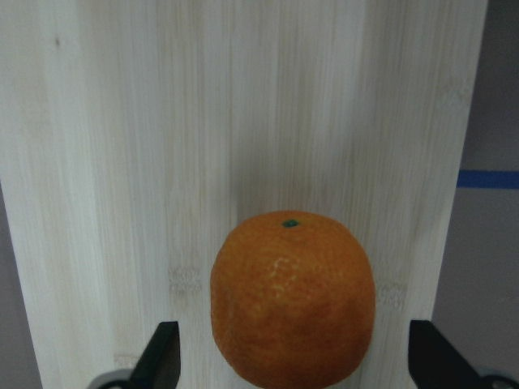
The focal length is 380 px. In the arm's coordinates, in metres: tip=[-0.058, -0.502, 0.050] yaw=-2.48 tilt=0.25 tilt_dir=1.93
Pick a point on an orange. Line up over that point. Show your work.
Orange: at (293, 287)
Spot straight below the gripper: (290, 330)
Error right in the picture ~ 0.000 m
Error up in the picture ~ 0.036 m
Picture right, in the arm's axes = (cos(yaw), sin(yaw)) = (cos(-2.48), sin(-2.48)) = (-0.789, -0.614)
Picture up, in the arm's axes = (-sin(yaw), cos(yaw)) = (0.614, -0.789)
Move = error right * picture right + error up * picture up = 0.000 * (-0.789, -0.614) + 0.036 * (0.614, -0.789) = (0.022, -0.028) m
Goal = tip + move = (-0.058, -0.502) + (0.022, -0.028) = (-0.036, -0.530) m
Distance to move = sqrt(0.022**2 + (-0.028)**2) = 0.036 m
Lined up before the move (within 0.02 m)? 0.036 >= 0.02, so no
